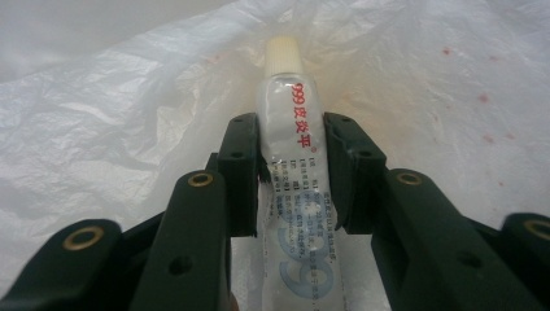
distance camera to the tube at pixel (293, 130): 4in
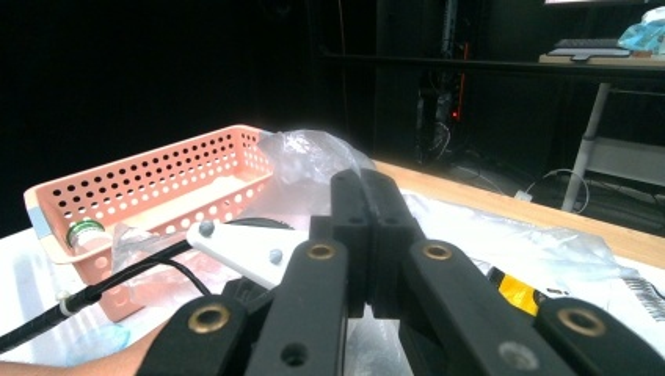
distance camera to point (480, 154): 78in
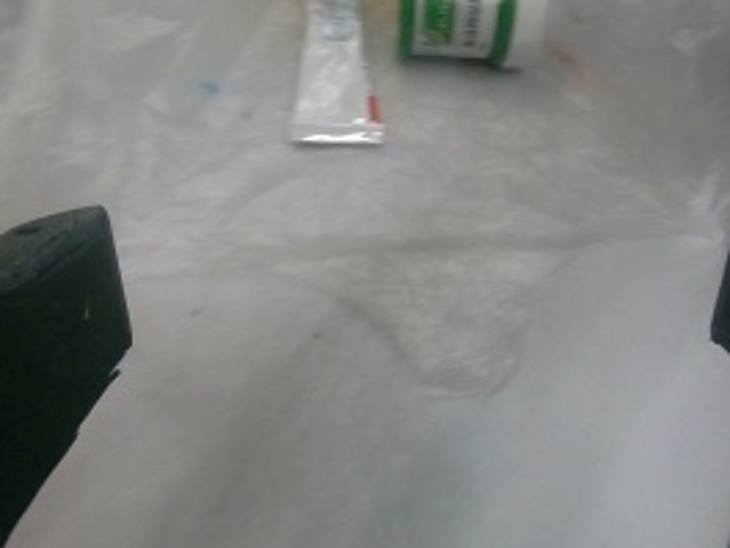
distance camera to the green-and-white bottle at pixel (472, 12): 9in
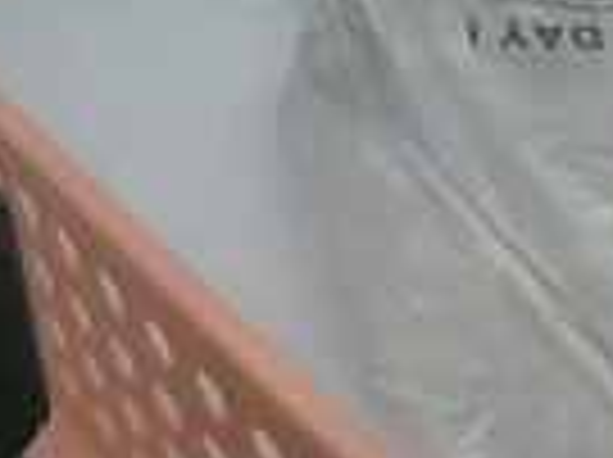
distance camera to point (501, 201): 12in
